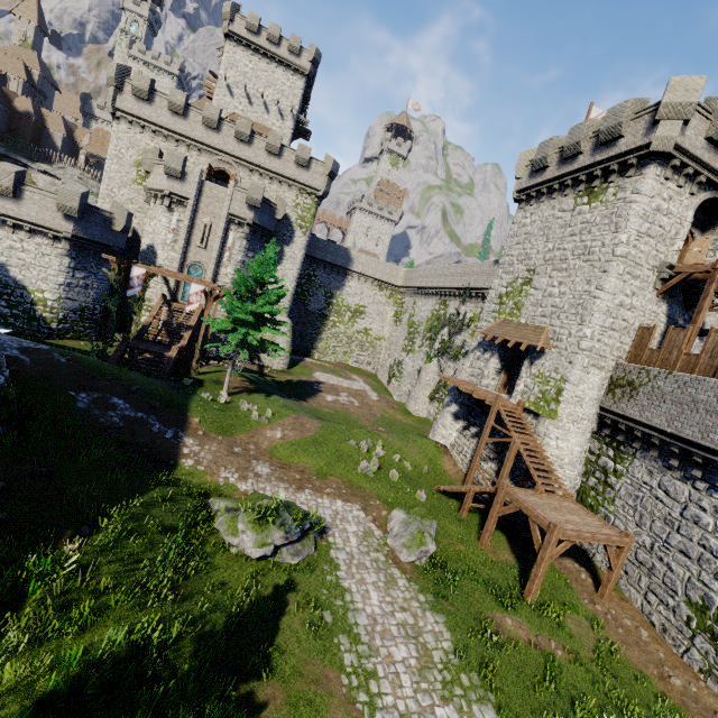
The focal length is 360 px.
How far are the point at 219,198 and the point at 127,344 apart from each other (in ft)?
55.9

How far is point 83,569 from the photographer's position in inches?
345

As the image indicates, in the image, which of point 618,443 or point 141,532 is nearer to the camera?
point 141,532

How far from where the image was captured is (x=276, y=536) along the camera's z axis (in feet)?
40.4

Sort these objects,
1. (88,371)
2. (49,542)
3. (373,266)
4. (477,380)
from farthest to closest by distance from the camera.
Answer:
1. (373,266)
2. (477,380)
3. (88,371)
4. (49,542)

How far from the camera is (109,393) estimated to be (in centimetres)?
1720

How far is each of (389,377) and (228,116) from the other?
38.0 meters

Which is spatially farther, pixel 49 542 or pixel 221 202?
pixel 221 202

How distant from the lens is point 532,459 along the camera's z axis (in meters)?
18.0

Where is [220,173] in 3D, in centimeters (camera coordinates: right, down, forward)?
(-1593, -2135, 4128)

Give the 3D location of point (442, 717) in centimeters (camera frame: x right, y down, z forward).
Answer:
(207, 887, 888)

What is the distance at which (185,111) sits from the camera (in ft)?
111

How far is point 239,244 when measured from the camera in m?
34.6

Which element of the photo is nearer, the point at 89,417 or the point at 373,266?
the point at 89,417

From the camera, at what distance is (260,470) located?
1777 centimetres

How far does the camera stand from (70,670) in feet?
22.2

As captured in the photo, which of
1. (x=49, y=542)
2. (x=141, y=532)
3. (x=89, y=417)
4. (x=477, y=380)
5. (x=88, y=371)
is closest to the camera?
(x=49, y=542)

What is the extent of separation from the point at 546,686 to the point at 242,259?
117 feet

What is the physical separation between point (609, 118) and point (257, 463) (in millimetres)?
26219

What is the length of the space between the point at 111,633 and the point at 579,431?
790 inches

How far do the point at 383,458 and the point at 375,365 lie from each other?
3010 cm

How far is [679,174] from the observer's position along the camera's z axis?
1797 cm

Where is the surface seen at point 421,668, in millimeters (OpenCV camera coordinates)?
(1738, 8630, 10023)
